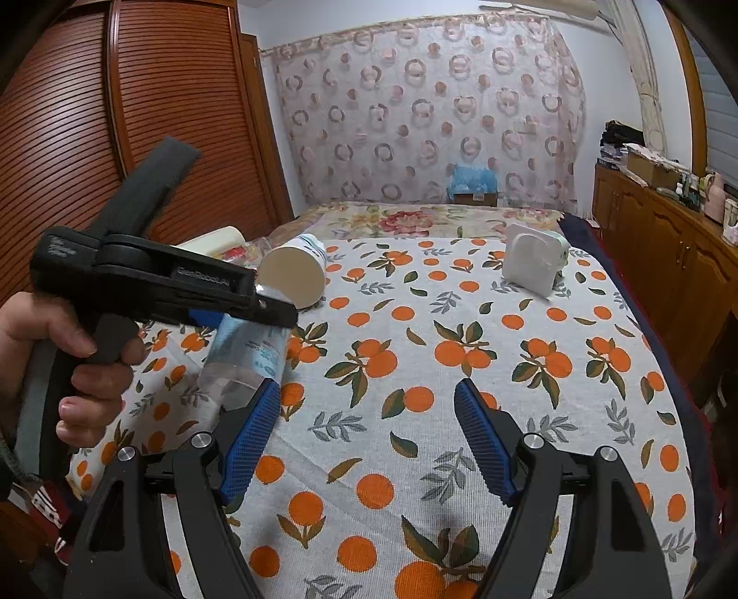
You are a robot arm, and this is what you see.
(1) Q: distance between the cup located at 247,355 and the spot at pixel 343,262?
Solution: Approx. 23.5 cm.
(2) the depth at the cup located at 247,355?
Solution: Approx. 16.0 cm.
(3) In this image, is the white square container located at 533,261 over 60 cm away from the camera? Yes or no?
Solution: No.
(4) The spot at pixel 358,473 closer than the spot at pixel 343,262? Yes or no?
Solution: Yes.
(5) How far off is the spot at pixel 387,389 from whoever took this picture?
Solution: Approx. 19.7 cm.
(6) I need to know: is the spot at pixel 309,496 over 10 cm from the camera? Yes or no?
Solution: Yes.
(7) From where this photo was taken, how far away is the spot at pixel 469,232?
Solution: Approx. 106.3 cm.
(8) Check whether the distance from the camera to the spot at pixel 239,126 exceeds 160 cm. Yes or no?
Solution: No.
